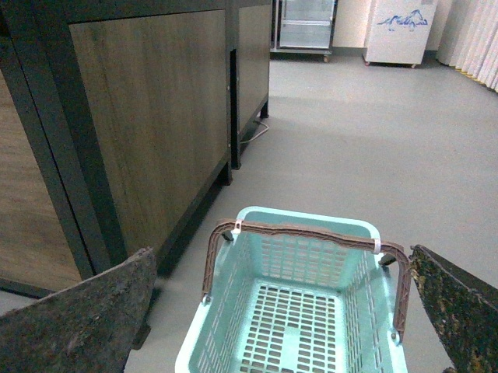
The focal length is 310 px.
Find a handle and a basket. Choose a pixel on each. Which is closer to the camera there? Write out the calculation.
Handle: at (394, 250), depth ≈ 41.3 cm
Basket: at (298, 302), depth ≈ 69.9 cm
Comparison: 41.3 < 69.9
Closer to the camera: handle
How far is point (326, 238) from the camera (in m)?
0.432
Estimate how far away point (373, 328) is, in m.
0.484
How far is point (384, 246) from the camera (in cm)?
41.4
